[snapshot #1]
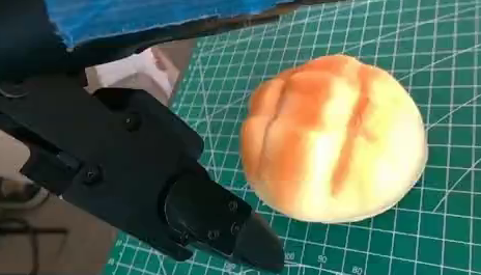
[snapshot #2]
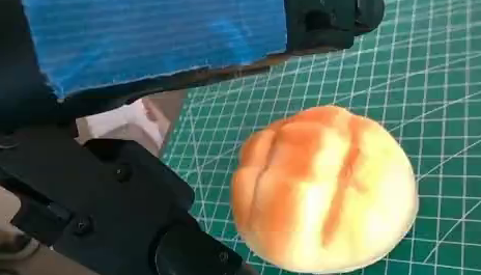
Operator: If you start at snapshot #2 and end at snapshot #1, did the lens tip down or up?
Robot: down
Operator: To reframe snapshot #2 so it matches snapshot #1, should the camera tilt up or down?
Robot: down
